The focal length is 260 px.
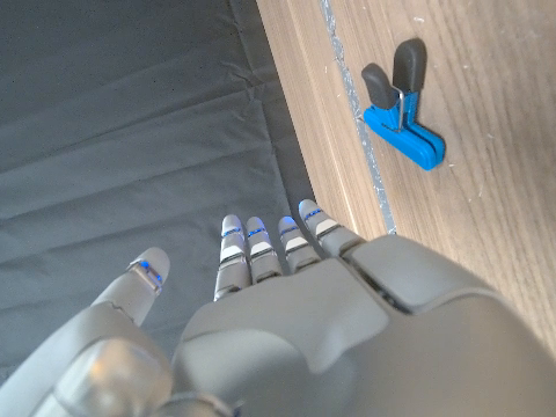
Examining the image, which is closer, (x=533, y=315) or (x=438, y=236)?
(x=533, y=315)

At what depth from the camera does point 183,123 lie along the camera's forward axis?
522 mm

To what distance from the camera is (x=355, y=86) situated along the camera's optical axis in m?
0.252

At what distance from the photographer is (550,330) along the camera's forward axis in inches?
5.46

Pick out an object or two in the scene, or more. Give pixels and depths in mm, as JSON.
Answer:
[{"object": "blue clip", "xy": [402, 116], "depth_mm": 176}]

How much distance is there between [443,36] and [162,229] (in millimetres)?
528

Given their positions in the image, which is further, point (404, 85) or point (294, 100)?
point (294, 100)

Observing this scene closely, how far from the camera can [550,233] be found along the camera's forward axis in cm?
12.5

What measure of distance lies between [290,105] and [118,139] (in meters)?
0.359

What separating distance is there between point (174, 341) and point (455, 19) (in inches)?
24.57

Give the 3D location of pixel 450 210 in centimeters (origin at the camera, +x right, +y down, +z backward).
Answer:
(11.4, 0.1, -18.1)

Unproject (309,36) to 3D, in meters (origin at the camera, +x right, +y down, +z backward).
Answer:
(0.037, -0.189, -0.318)

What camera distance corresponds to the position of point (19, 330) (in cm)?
52.4

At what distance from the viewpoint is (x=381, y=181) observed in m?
0.256

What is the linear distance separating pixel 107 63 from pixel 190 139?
8.72 inches

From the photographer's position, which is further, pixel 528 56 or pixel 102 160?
pixel 102 160

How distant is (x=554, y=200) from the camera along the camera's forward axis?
12.0 cm

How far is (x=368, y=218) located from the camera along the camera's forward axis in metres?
0.307
